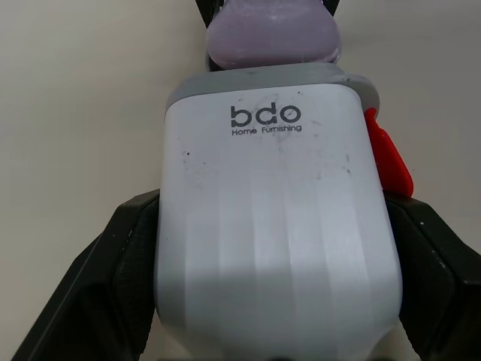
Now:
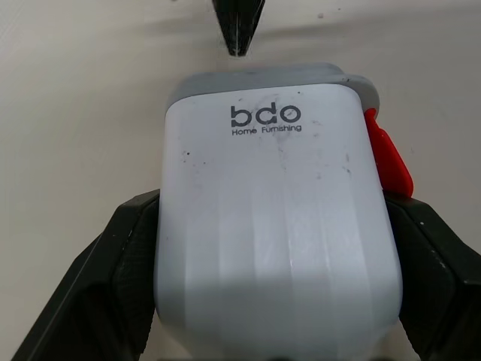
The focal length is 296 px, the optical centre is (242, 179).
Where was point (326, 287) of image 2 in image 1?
moved
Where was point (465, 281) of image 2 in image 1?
on the gripper
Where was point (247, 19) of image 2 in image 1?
out of view
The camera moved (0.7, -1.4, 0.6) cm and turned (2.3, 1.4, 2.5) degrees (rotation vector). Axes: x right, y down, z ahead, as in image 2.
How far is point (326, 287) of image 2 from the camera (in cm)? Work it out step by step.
Same point in image 1: it moved, so can't triangulate
Depth ≈ 6.2 cm
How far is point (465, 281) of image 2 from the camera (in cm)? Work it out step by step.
Same point in image 1: it moves with the camera, so can't triangulate
Depth ≈ 5.5 cm
